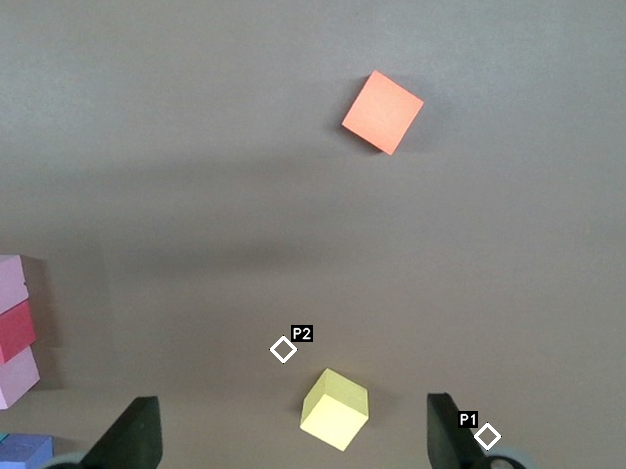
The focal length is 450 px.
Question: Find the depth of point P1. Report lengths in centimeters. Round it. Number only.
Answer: 61

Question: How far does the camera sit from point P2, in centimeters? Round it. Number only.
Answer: 59

